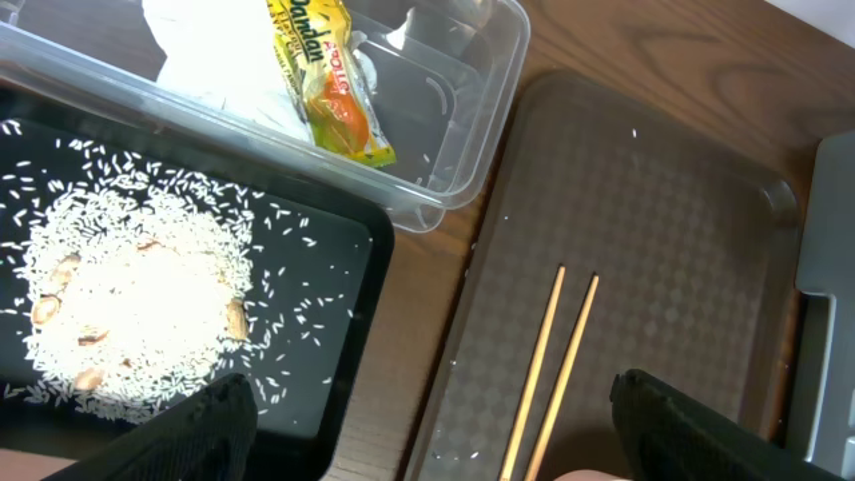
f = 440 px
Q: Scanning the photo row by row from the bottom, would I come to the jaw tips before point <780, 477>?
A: no
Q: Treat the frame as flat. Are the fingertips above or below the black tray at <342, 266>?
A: below
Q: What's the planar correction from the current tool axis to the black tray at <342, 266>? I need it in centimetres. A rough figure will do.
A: left: 6 / down: 8
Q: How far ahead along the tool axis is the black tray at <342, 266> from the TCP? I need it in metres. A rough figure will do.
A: 0.20
